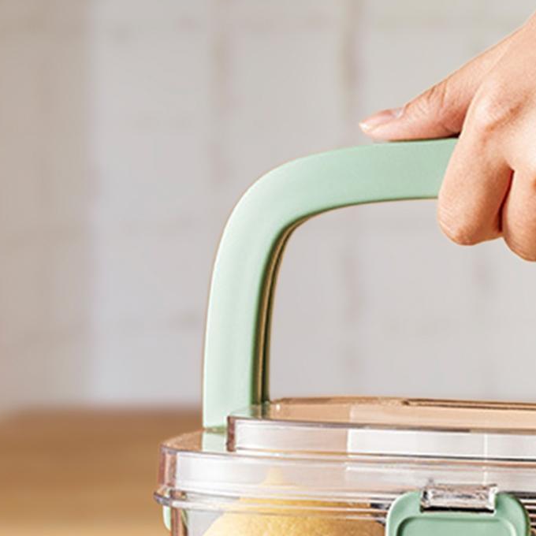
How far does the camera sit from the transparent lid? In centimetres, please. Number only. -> 63.8
